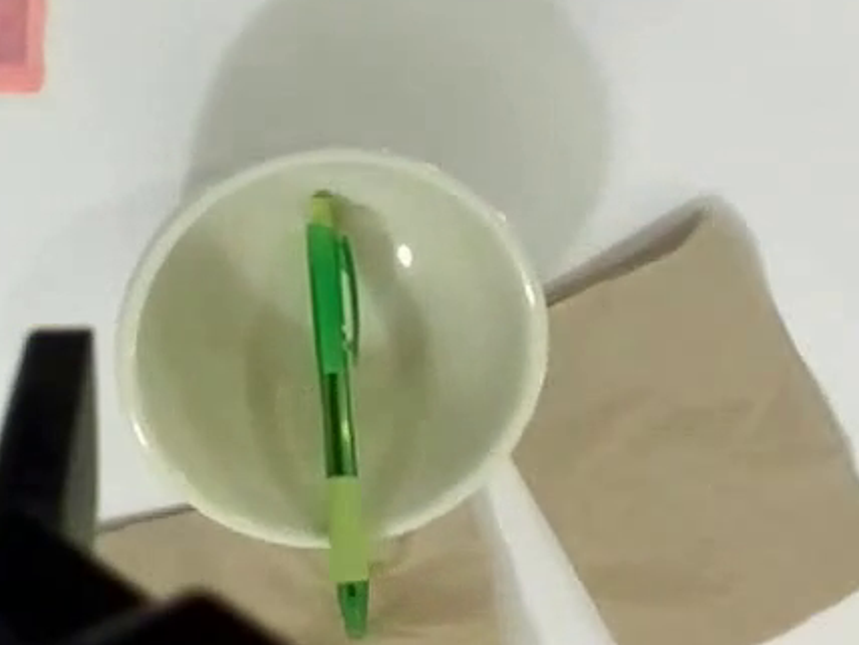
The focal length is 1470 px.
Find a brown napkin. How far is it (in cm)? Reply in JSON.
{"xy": [687, 455], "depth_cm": 53.9}
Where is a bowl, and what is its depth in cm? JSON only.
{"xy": [213, 344], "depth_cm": 49.3}
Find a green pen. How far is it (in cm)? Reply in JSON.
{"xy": [330, 248], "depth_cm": 47.8}
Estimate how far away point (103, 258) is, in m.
0.496
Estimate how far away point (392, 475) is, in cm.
48.2
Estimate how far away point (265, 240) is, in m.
0.493
